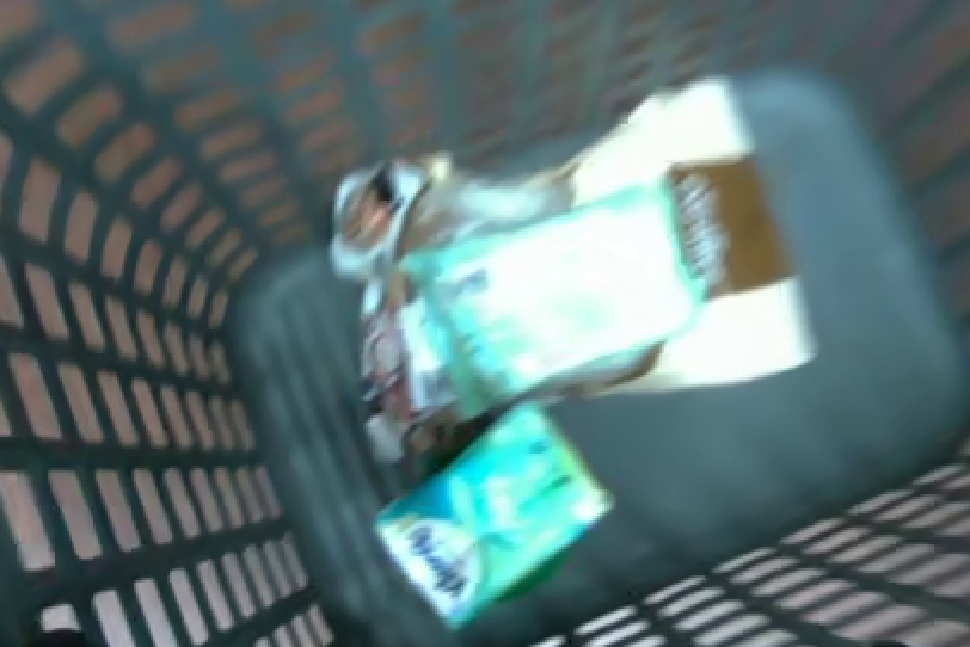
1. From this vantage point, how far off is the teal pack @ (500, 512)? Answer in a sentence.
The scene depth at the teal pack @ (500, 512) is 0.285 m.
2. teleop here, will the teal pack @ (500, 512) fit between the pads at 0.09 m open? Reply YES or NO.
YES.
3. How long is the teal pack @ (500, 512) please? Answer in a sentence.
From one end to the other, the teal pack @ (500, 512) is roughly 0.075 m.
